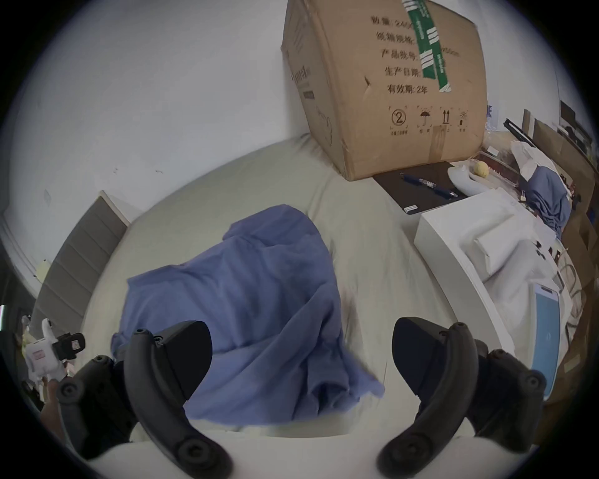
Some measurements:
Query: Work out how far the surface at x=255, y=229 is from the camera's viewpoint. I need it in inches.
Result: Approx. 13.4 inches
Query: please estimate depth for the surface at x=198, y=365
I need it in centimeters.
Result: Approx. 6.3 centimeters
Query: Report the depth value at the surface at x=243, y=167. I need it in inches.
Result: Approx. 27.9 inches
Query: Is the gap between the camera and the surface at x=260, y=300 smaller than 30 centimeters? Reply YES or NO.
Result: YES
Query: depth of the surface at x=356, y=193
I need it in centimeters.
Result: Approx. 37.4 centimeters
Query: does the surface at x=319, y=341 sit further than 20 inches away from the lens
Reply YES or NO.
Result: NO
